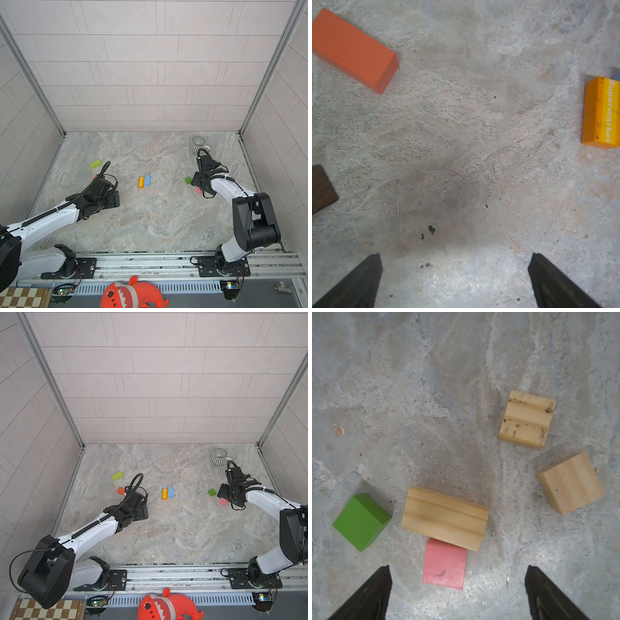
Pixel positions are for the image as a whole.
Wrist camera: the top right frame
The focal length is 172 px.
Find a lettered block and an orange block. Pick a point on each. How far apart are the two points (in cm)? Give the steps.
Lettered block: at (603, 112), depth ~ 15.4 cm
Orange block: at (350, 50), depth ~ 12.9 cm
Difference across the image ~ 21.3 cm
Depth difference = 15.4 - 12.9 = 2.5 cm
Total distance = sqrt(difference across the image**2 + depth difference**2) = sqrt(21.3**2 + 2.5**2) = 21.4 cm
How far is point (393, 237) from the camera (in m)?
0.14
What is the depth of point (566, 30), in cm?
17.3
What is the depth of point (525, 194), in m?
0.15
